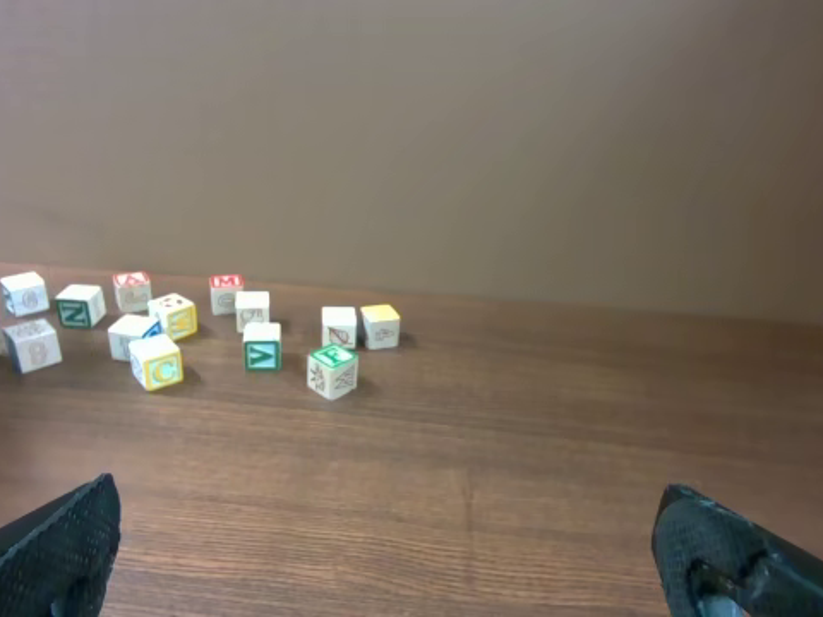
* **the green-faced cube seen at 264,348 separation from fingertips (centimetres):** 38
